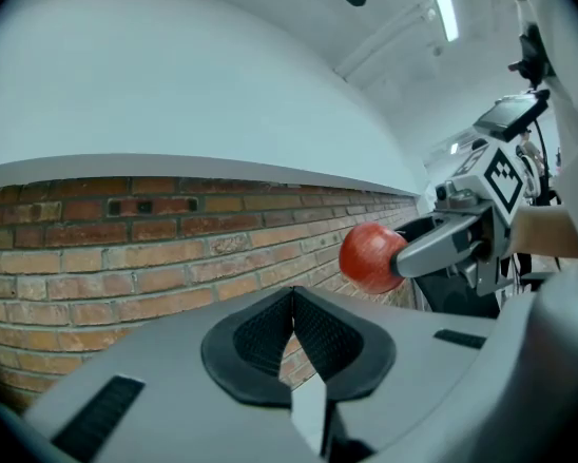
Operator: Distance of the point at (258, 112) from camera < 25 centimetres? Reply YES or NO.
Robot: NO
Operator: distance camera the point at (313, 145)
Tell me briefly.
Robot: I'd say 51.9 centimetres.
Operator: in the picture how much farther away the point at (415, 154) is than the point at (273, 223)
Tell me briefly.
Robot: Depth difference is 179.6 centimetres.
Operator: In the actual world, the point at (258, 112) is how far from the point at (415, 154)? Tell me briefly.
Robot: Just about 331.7 centimetres.
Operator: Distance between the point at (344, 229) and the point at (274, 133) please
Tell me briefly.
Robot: Around 53.7 centimetres, point to point.
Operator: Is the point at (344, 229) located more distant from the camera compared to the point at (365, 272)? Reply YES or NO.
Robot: YES
